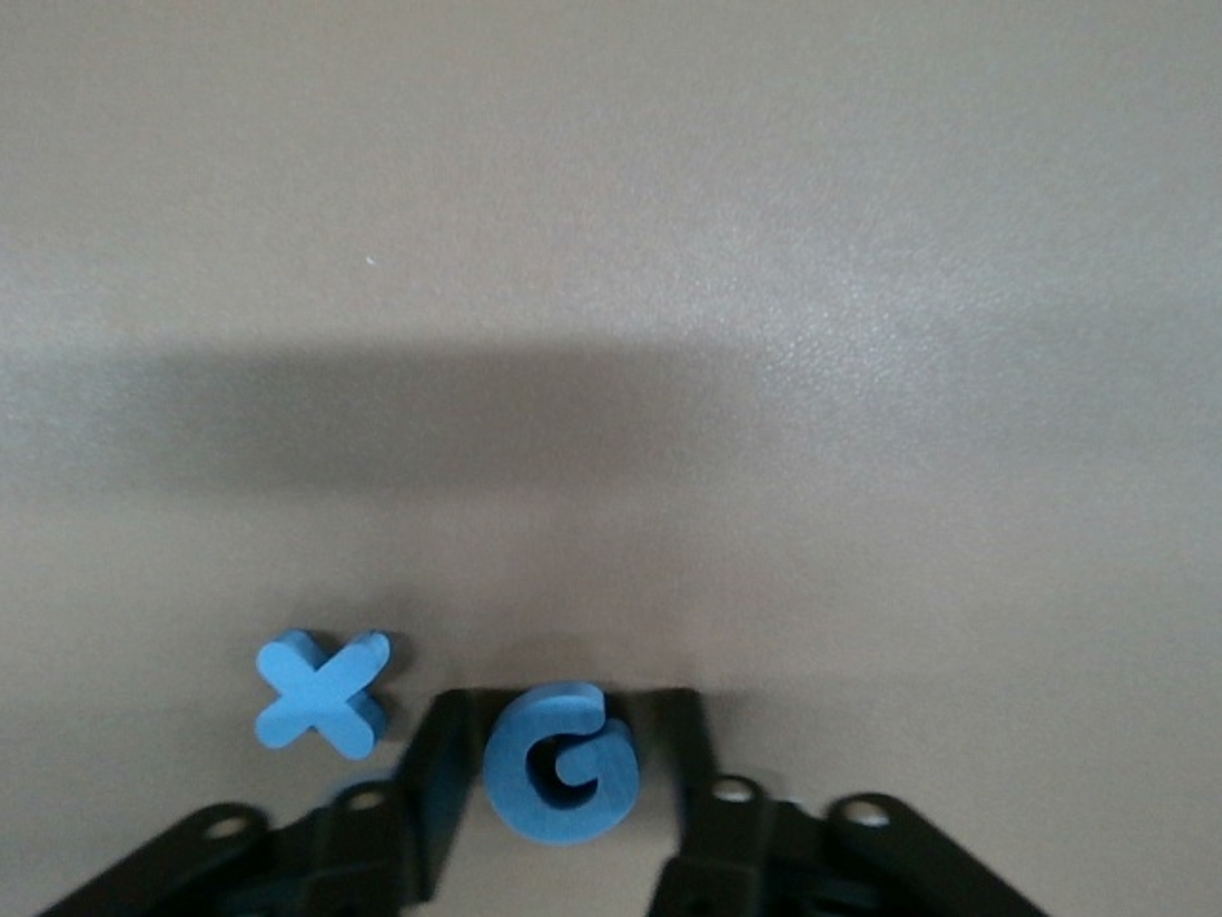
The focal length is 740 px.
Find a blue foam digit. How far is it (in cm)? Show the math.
Pixel: (575, 803)
Endpoints: (540, 688), (578, 840)
Apparent size = sqrt((578 - 540)^2 + (840 - 688)^2) = 157 px
True size: about 3.3 cm
Distance from the camera = focal length * true size / apparent size = 740 * 3.3 / 157 = 15.6 cm
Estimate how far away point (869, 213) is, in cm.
14.3
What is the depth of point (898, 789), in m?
0.15
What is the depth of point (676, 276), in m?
0.14
